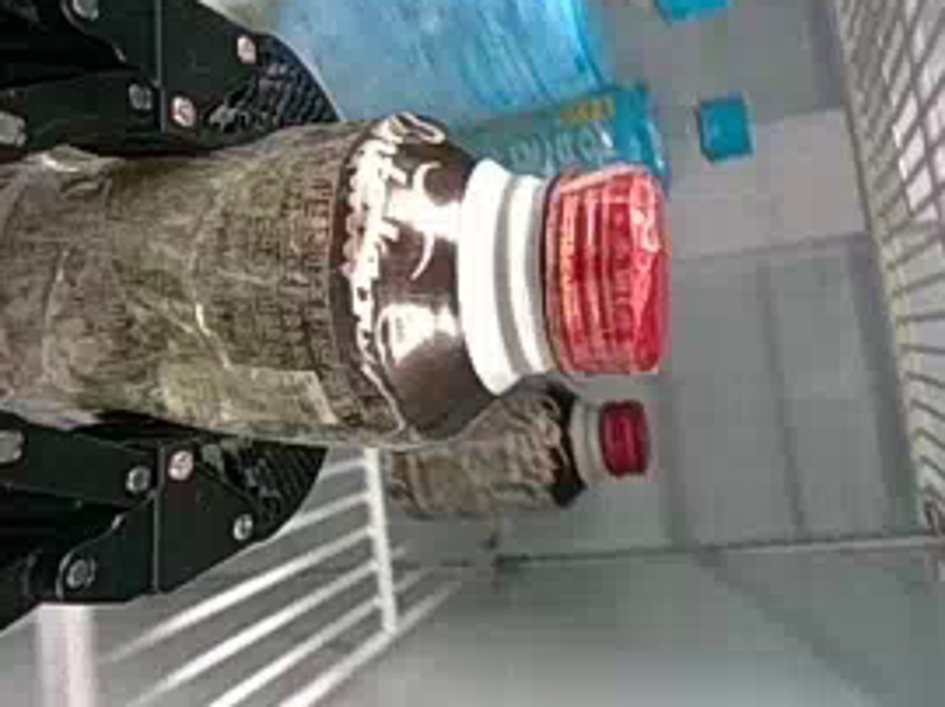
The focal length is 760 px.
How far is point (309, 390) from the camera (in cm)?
11.7
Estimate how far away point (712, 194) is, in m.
0.513
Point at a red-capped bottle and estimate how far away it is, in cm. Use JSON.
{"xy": [302, 288], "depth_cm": 11.2}
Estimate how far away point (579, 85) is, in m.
0.248
